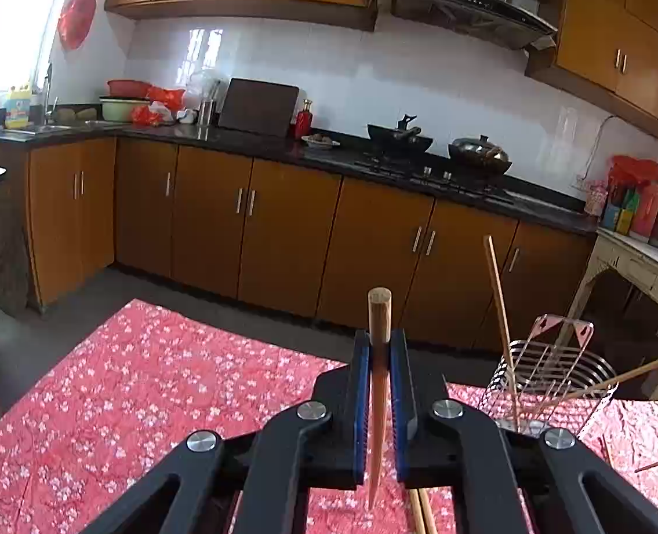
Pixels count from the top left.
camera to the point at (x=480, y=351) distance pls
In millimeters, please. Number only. 1581
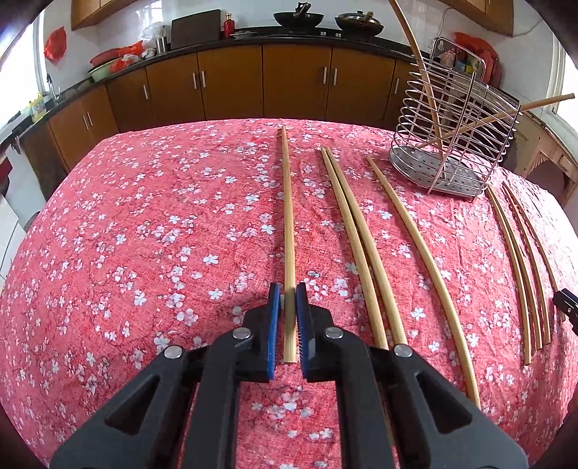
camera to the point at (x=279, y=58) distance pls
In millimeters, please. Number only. 920
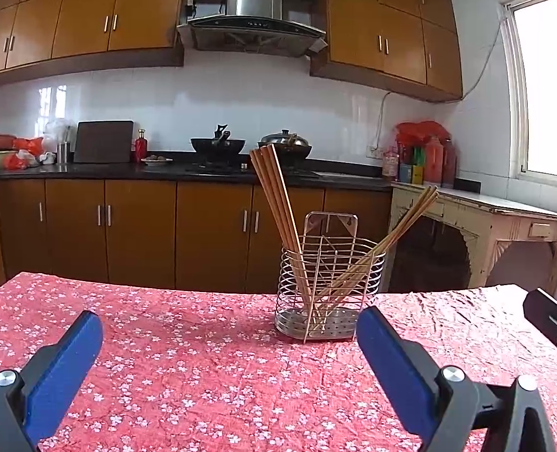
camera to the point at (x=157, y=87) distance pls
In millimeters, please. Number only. 1773
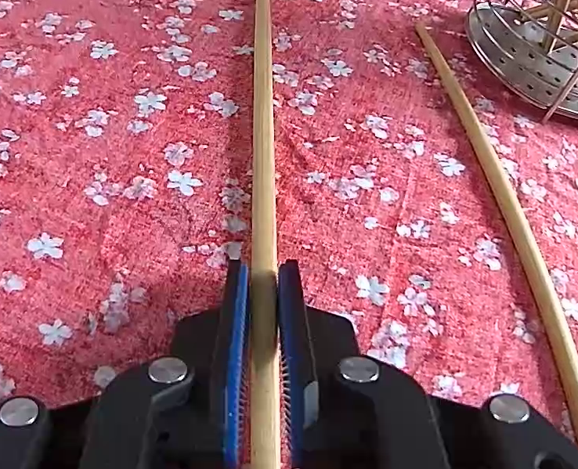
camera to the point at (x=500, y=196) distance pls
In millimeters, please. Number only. 165
